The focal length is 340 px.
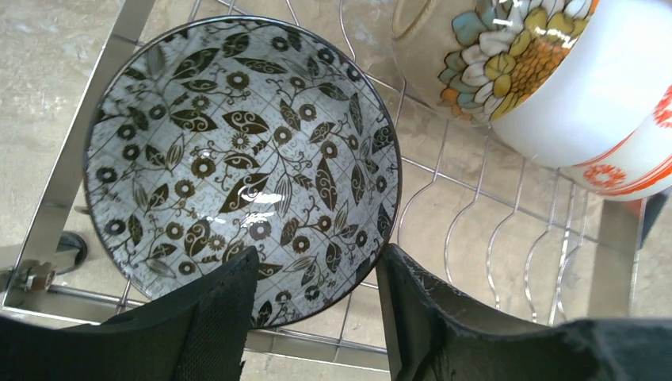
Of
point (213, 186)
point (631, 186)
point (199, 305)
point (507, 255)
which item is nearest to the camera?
point (199, 305)

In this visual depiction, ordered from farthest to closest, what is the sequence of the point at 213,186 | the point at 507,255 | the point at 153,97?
1. the point at 507,255
2. the point at 213,186
3. the point at 153,97

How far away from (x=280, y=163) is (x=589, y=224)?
1.149 feet

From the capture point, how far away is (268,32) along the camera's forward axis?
0.131 m

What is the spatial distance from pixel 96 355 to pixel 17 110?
0.207m

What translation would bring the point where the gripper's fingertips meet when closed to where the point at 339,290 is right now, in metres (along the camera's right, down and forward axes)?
(0.007, 0.014, -0.010)

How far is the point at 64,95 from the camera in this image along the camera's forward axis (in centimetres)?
19.0

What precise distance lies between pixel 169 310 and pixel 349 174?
0.097 metres

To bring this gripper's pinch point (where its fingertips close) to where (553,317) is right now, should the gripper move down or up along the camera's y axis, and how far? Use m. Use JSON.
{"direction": "down", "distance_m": 0.095}

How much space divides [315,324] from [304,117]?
14.9cm

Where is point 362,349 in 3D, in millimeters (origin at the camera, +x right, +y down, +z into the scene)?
(16, 115, 250)

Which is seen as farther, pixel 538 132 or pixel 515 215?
pixel 515 215

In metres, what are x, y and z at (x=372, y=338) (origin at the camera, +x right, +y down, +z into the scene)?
(0.024, 0.108, 0.254)

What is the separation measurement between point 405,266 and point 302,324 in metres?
0.147

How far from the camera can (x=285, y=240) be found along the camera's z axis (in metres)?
0.160

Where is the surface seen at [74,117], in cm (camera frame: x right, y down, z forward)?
(-15.1, -4.3, 19.0)

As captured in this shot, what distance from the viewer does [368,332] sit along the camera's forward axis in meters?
0.252

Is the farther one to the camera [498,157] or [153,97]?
[498,157]

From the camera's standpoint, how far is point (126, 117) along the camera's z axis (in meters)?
0.133

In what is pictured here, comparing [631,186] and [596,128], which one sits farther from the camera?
[631,186]

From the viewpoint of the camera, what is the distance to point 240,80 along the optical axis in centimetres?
14.7

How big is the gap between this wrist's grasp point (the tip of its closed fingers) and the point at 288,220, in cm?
2.6

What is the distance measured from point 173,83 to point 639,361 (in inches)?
6.14

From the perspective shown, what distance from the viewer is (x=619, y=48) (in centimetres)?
16.9

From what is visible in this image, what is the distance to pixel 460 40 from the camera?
0.512 ft

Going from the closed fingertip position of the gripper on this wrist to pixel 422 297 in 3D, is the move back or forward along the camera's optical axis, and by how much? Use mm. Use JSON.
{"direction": "back", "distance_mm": 61}

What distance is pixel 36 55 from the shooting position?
7.34 inches
